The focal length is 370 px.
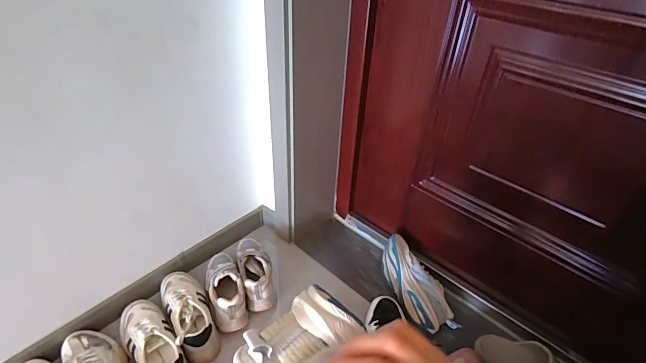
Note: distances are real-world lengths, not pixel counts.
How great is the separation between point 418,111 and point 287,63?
0.326m

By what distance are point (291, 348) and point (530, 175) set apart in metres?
0.680

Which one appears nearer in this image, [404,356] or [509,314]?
[404,356]

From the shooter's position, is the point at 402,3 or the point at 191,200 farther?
the point at 191,200

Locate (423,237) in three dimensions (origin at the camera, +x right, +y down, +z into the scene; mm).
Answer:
(283, 157, 1038)

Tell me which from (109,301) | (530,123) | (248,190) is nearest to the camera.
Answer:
(530,123)

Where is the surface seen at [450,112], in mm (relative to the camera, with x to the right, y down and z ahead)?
(283, -152, 820)

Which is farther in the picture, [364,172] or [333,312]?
[364,172]

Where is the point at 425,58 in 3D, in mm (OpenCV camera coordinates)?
(224, -270, 811)

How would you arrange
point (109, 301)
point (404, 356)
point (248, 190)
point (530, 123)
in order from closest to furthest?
point (404, 356) → point (530, 123) → point (109, 301) → point (248, 190)

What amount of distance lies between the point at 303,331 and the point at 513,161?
66.3 cm

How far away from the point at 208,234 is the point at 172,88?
0.421 metres

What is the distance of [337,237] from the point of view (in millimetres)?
1153

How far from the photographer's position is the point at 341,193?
3.778 feet

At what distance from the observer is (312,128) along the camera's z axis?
94.4cm

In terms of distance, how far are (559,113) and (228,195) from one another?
0.786 metres

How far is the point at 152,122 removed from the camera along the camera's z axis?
0.784 metres

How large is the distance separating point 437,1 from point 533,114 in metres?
0.291

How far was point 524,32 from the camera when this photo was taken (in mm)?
673

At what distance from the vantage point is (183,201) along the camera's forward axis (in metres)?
0.927

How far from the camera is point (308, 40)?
31.09 inches

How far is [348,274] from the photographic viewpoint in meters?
1.036

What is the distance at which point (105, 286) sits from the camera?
2.831 ft
